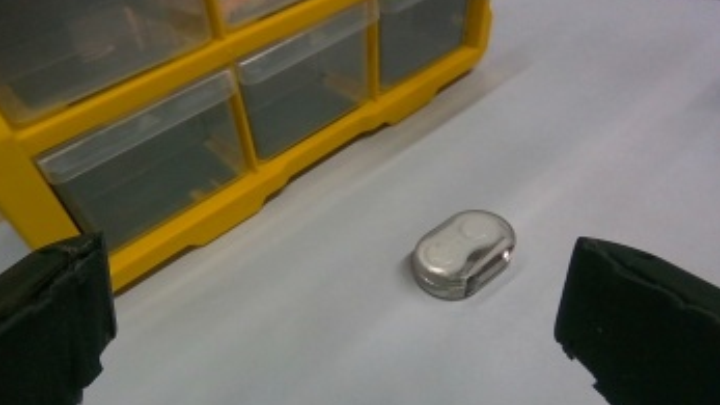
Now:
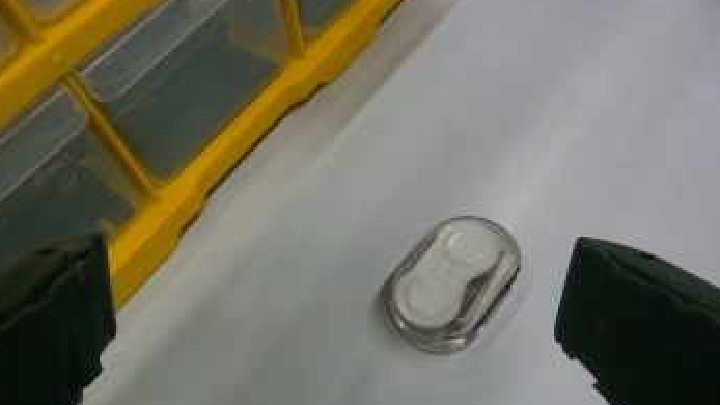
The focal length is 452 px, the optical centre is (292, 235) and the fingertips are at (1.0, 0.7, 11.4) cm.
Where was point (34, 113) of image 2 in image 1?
[206, 79]
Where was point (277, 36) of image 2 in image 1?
[360, 83]
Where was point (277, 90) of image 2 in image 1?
[353, 118]
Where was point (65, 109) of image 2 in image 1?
[224, 82]
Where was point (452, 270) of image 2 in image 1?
[462, 242]
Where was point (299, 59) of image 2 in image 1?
[373, 101]
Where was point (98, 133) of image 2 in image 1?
[234, 108]
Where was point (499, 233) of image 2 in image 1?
[502, 223]
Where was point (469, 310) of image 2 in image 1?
[471, 268]
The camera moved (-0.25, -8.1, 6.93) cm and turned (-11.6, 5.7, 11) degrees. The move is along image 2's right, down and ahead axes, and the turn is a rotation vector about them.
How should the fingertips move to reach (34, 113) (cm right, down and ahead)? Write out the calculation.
Match in image 1: (206, 79)
Lens distortion: small
With the camera's turn undone = (206, 79) rotated by (11.6, -5.7, -11) degrees = (106, -11)
Parallax in y = -11 − 113 = -124 px
Pixels from centre = -11 − 235 = -246 px
Depth = (focal length × move down − pixels from centre × move ahead) / parallax = (452 × (-8.1) − (-246) × 6.93) / (-124) = (-3661.2 − (-1704.78)) / (-124) = -1956.42 / (-124) = 15.8 cm
Right of the camera = (x − centre x) × depth / focal length = (34 − 292) × 15.8 / 452 = -9.0 cm
Down from the camera = (y − centre y) × depth / focal length = (113 − 235) × 15.8 / 452 = -4.3 cm
Offset = (right, down, depth) − fingertips = (-9.0, -4.3, 15.8) − (1.0, 0.7, 11.4) = (-10.0, -5.0, 4.4) cm
Between the fingers? no
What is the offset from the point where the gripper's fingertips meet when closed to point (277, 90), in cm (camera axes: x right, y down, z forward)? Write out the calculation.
Match in image 1: (353, 118)
Lens distortion: small
With the camera's turn undone = (353, 118) rotated by (11.6, -5.7, -11) degrees = (277, 9)
Parallax in y = 9 − 90 = -81 px
Pixels from centre = 9 − 235 = -226 px
Depth = (focal length × move down − pixels from centre × move ahead) / parallax = (452 × (-8.1) − (-226) × 6.93) / (-81) = (-3661.2 − (-1566.18)) / (-81) = -2095.02 / (-81) = 25.9 cm
Right of the camera = (x − centre x) × depth / focal length = (277 − 292) × 25.9 / 452 = -0.9 cm
Down from the camera = (y − centre y) × depth / focal length = (90 − 235) × 25.9 / 452 = -8.3 cm
Offset = (right, down, depth) − fingertips = (-0.9, -8.3, 25.9) − (1.0, 0.7, 11.4) = (-1.9, -9.0, 14.5) cm
Between the fingers? no
